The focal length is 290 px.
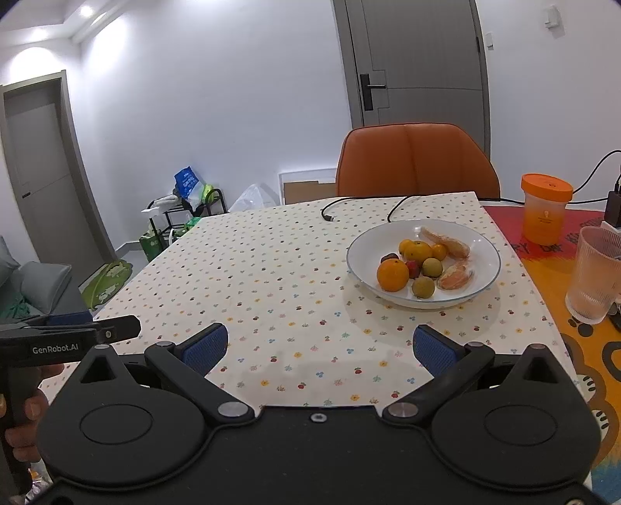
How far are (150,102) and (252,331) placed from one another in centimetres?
223.7

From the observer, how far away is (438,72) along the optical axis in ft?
4.397

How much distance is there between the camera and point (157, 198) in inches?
83.93

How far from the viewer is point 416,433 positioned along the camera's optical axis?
0.159 feet

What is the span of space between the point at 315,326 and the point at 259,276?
0.504 feet

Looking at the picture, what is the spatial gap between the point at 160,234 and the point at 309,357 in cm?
224.0

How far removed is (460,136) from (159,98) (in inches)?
80.94

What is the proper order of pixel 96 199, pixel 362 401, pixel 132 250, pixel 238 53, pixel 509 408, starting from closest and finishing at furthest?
pixel 509 408
pixel 362 401
pixel 238 53
pixel 96 199
pixel 132 250

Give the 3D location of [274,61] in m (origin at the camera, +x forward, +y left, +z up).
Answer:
(1.484, 0.276, 1.210)

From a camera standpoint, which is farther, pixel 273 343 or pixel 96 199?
pixel 96 199

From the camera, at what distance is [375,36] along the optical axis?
1.304m

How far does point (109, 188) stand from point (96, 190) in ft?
0.439

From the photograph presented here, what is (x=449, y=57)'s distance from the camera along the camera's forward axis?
1274 millimetres

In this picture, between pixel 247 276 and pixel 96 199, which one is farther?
pixel 96 199

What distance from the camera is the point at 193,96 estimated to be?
1.659 metres

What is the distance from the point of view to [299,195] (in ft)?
6.060

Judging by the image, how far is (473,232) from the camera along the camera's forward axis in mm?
382

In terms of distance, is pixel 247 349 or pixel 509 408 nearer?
pixel 509 408

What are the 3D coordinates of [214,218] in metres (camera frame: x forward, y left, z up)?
(0.705, 0.269, 0.098)

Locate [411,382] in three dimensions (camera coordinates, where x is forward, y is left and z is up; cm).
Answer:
(23.9, -8.5, -11.5)

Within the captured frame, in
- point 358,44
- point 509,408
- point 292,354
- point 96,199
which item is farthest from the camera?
point 96,199

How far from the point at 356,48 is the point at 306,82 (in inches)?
14.67

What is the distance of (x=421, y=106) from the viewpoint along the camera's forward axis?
58.04 inches
